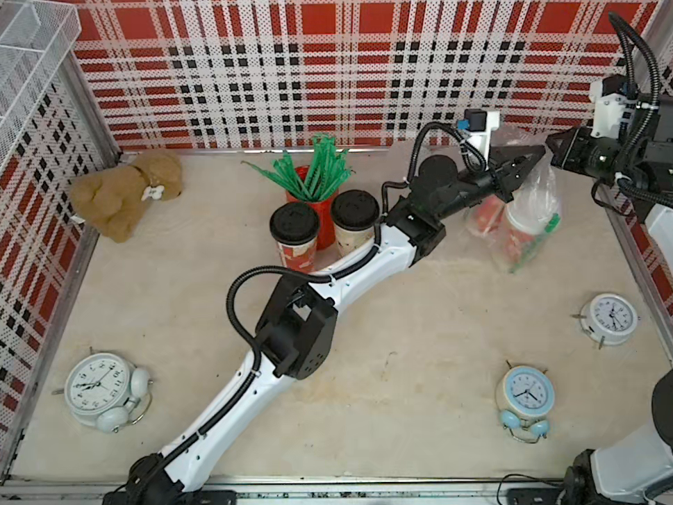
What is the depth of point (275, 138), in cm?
127.1
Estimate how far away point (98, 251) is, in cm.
106.6
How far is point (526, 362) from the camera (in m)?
0.882
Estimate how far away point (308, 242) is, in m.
0.875
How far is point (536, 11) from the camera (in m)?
0.994
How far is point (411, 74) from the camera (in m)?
1.125
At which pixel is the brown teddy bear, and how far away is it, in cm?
(114, 200), 99.3 cm
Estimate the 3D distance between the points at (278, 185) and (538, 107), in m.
0.658
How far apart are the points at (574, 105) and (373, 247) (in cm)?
72.6
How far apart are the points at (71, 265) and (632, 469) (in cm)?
104.8
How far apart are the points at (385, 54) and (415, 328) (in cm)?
56.7
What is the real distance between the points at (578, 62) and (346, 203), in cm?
61.0
